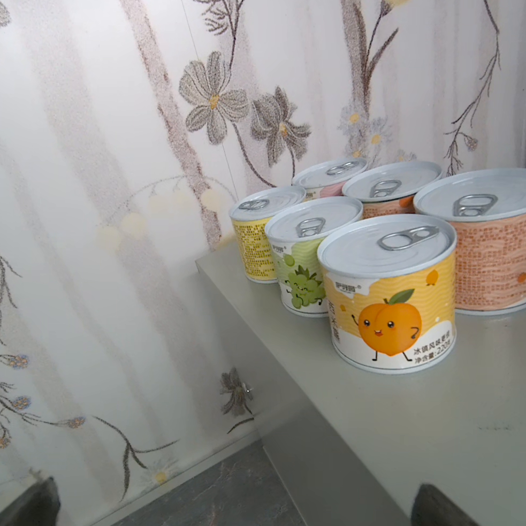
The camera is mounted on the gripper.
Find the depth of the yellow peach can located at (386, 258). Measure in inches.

The estimated depth of the yellow peach can located at (386, 258) from the camera is 7.8 inches.

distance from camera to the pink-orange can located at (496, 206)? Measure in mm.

The pink-orange can located at (496, 206) is at a depth of 208 millimetres.

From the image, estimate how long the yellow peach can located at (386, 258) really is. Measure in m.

Measured along its longest side, the yellow peach can located at (386, 258) is about 0.096 metres.

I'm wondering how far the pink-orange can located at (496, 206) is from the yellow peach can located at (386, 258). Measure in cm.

Going straight from the yellow peach can located at (386, 258) to the pink-orange can located at (496, 206) covers 7.4 centimetres.

